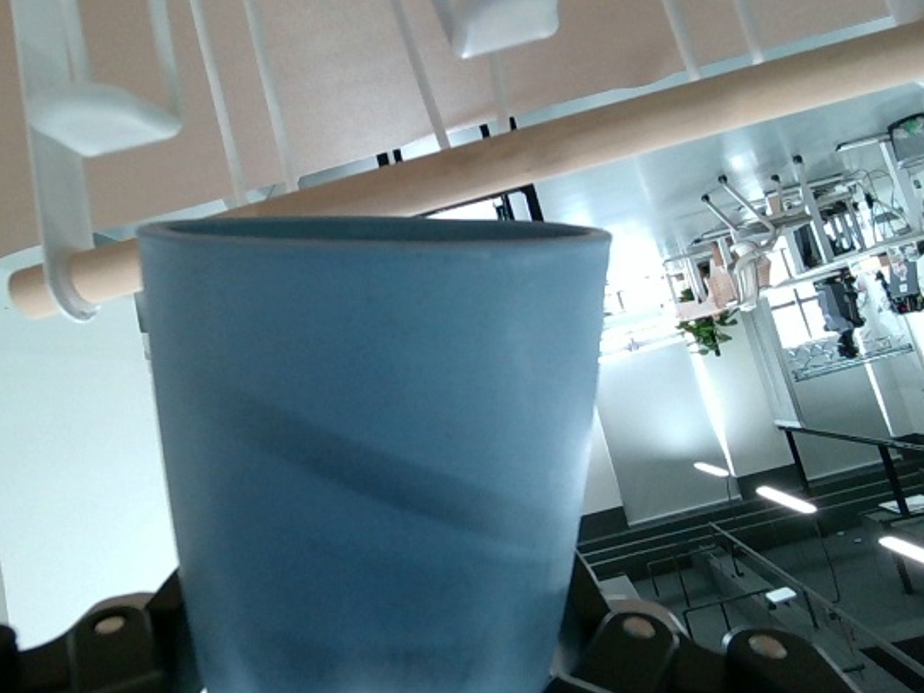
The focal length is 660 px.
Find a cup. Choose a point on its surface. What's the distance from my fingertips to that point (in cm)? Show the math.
Where the fingertips would meet: at (392, 545), depth ≈ 16.4 cm
Cup: at (379, 461), depth ≈ 8.4 cm
Forward = object depth − fingertip depth = 8.4 − 16.4 = -8.0 cm
Right of the fingertips ≈ 0.4 cm
Down from the fingertips ≈ -4.1 cm
Total distance = √(forward² + right² + down²) = √((-8.0)² + 0.4² + (-4.1)²) = 9.0 cm
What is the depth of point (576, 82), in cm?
53.1
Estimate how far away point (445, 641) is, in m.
0.094
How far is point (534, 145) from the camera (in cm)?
15.5
